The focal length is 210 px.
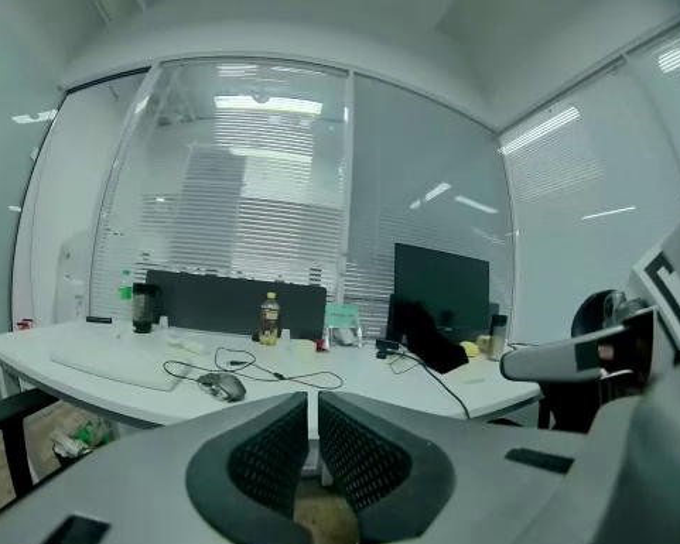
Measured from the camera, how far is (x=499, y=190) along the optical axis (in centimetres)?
139.3

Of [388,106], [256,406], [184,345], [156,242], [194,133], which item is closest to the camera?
[256,406]

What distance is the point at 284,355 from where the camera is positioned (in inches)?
26.33

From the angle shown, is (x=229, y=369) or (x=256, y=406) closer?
(x=256, y=406)

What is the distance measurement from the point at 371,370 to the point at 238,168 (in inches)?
41.64

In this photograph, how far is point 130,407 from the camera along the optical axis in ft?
0.709

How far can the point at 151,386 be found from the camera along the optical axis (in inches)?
11.30

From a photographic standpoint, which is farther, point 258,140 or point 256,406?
point 258,140

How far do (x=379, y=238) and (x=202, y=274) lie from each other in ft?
2.739

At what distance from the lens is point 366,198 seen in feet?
3.525

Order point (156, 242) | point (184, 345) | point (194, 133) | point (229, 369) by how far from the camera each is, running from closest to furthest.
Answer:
point (229, 369), point (184, 345), point (156, 242), point (194, 133)

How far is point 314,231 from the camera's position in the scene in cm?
99.0

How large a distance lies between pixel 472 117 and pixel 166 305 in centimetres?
236.5

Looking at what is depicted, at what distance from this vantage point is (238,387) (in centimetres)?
34.6

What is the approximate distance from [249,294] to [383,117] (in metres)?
1.273

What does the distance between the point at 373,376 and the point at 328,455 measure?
1.790 feet

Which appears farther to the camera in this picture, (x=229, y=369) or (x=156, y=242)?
(x=156, y=242)

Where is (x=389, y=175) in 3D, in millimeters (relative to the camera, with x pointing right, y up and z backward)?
(275, 524, -1128)

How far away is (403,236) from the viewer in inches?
43.63

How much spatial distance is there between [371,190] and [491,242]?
2.924 ft

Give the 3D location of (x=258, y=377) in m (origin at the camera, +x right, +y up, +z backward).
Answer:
(-0.200, -0.264, -0.465)

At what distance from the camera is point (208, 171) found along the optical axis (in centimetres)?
89.2

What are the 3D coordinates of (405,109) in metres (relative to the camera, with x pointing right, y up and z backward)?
(0.449, 1.067, -1.234)
